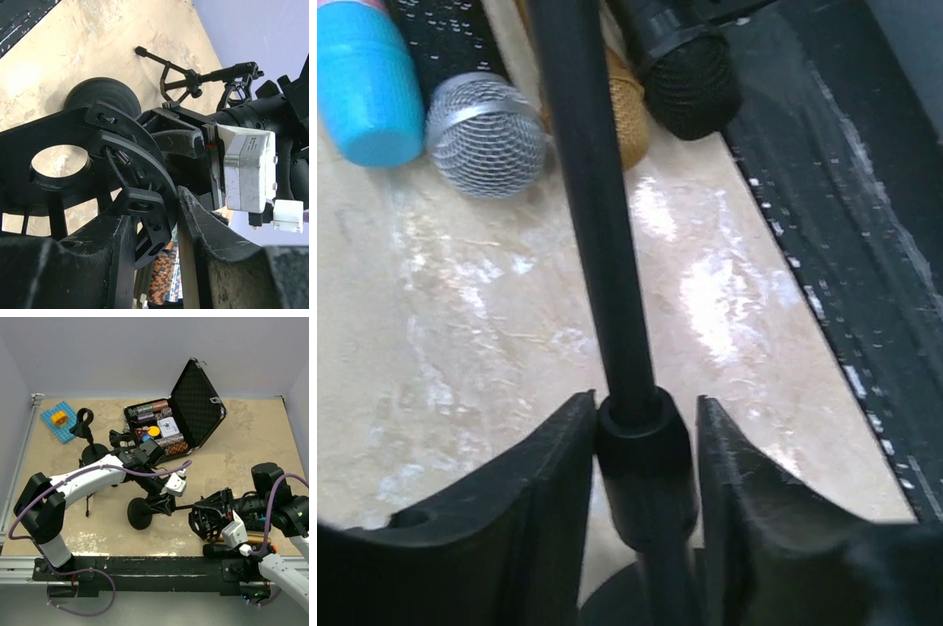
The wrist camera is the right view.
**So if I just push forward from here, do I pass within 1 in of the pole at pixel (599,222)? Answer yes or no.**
no

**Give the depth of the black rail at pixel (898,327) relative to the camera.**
11.6 in

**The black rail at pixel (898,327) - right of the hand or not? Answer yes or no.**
yes

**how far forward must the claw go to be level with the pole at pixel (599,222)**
0.3 in

